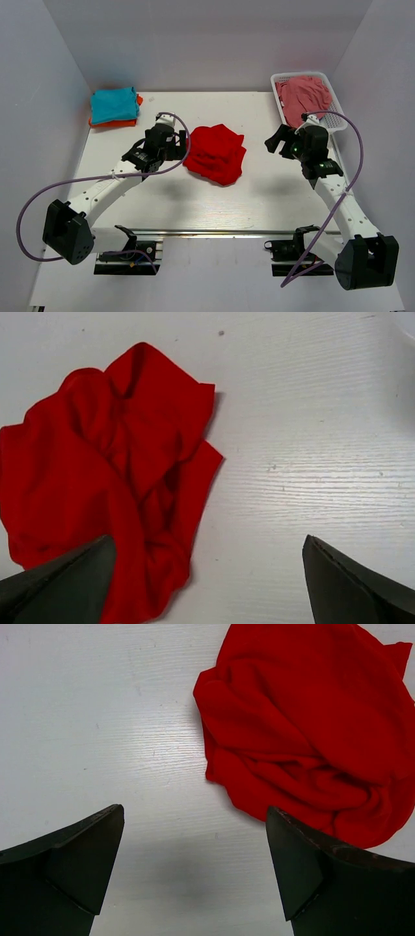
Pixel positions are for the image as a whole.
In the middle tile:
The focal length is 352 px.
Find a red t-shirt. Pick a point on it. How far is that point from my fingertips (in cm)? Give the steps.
Where the fingertips would meet: pixel (208, 544), depth: about 14.9 cm
Red t-shirt: pixel (106, 473), depth: about 30.4 cm
Ahead = object depth - fingertip depth = 30.4 - 14.9 = 15.5 cm
Right of the fingertips: about -9.4 cm
Down from the fingertips: about -4.4 cm
Total distance = sqrt(ahead^2 + right^2 + down^2) = sqrt(15.5^2 + (-9.4)^2 + (-4.4)^2) = 18.7 cm
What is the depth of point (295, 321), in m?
0.327
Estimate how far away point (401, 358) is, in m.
0.284
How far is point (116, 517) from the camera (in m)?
0.302
